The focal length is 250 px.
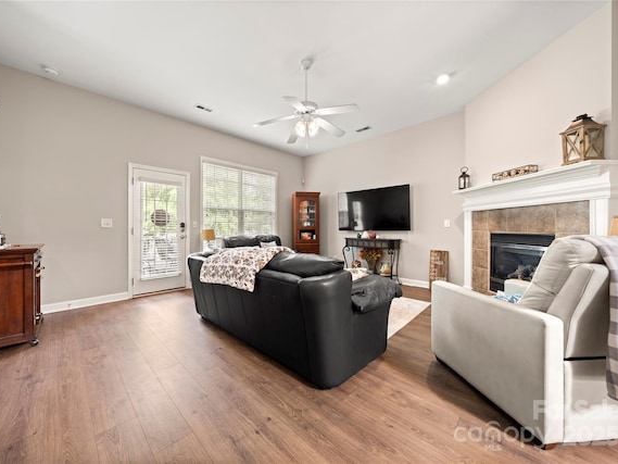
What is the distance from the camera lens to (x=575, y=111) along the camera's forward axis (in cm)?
261

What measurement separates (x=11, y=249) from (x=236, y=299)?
1940mm

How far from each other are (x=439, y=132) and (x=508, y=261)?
7.80ft

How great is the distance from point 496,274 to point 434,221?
1294 mm

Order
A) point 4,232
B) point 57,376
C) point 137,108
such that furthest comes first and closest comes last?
point 137,108 → point 4,232 → point 57,376

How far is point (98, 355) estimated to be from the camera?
194cm

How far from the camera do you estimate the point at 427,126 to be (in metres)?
4.51

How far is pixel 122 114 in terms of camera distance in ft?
11.6

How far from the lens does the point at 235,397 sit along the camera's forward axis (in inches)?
58.8

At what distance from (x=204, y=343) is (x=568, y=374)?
236 cm

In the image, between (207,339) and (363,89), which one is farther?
(363,89)

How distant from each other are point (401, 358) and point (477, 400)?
57 cm

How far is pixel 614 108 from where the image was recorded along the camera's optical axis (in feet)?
7.67

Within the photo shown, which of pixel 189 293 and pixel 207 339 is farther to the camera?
pixel 189 293

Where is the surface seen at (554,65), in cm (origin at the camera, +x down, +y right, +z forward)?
(-174, 256, 272)

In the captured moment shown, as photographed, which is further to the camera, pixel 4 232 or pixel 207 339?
pixel 4 232

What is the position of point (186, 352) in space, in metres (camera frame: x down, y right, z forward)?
(1.01, -1.04, 2.03)

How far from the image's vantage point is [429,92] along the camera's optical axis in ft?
11.6

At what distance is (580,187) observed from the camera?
249cm

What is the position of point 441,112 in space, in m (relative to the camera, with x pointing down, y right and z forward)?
(-1.96, 2.15, 4.17)

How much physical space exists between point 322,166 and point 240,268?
472cm

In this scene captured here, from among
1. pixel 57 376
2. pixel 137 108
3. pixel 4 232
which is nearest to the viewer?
pixel 57 376

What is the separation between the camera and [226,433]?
123 cm
